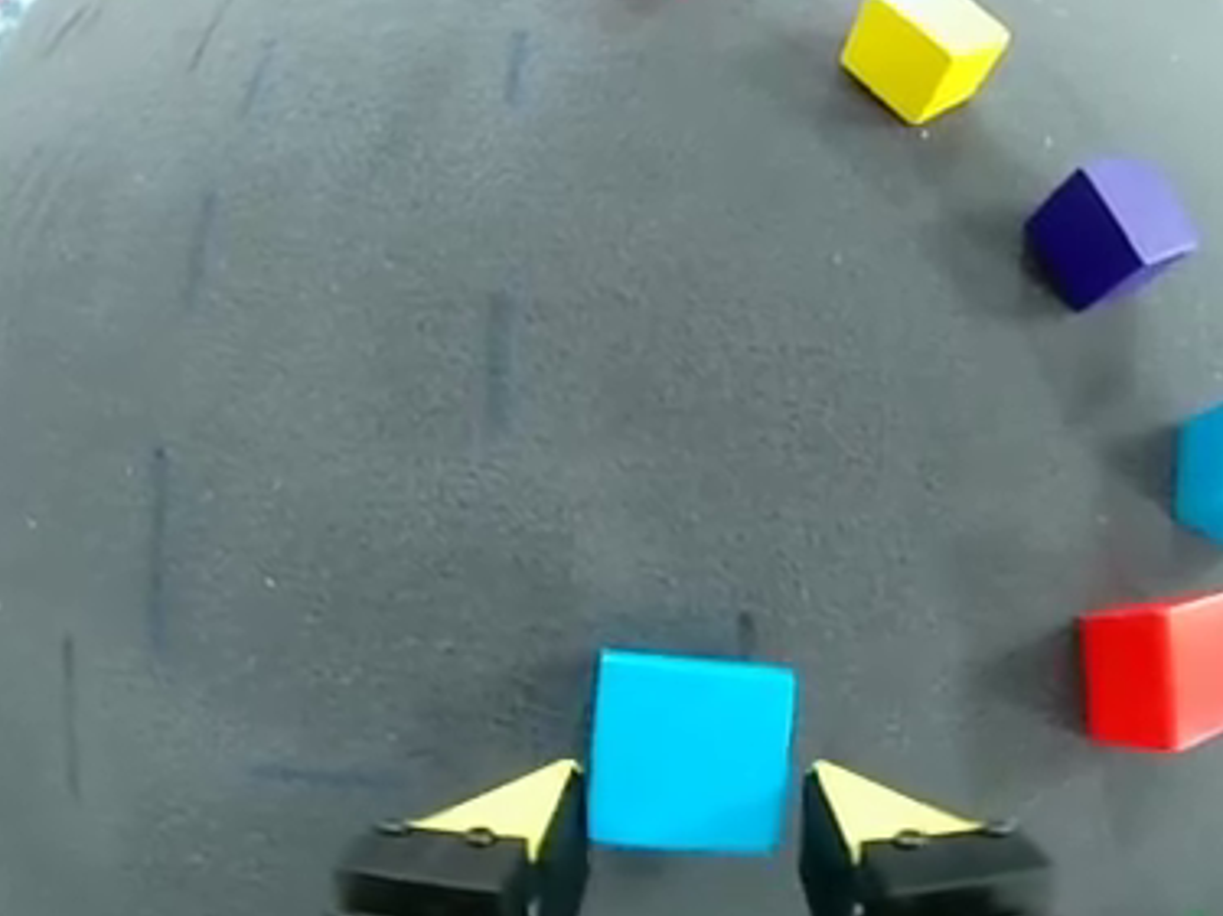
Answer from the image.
### If you stood in front of the camera looking at it, would the purple cube @ column 1107, row 229 be on your left?
yes

### If the two vertical halves of the frame changed places, would the yellow cube @ column 927, row 44 be found to the left of the centre line?
yes

### In this photo, which way should my eyes move to go from the blue cube @ column 696, row 735 to the purple cube @ column 1107, row 229, right or left?
right

### Is it true or false that the blue cube @ column 696, row 735 lies on the side of the yellow cube @ column 927, row 44 opposite the left?
false

